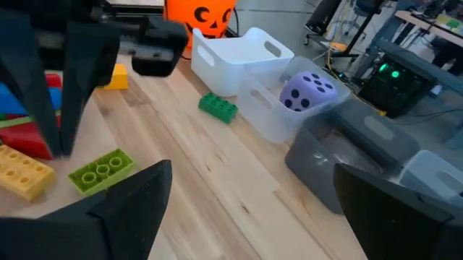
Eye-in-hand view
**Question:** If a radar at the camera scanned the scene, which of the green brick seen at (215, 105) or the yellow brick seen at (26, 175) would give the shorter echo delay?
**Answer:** The yellow brick

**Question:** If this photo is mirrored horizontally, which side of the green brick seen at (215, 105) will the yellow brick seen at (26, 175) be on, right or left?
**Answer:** Right

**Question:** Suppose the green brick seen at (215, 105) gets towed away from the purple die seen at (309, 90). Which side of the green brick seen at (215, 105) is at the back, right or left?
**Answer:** Right

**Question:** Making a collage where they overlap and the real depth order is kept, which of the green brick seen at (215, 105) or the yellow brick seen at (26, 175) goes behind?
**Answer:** The green brick

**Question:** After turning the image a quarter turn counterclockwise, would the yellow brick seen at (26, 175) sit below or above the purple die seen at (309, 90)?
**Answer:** Below

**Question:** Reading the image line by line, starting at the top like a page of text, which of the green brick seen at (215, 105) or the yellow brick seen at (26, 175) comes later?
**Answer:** The yellow brick

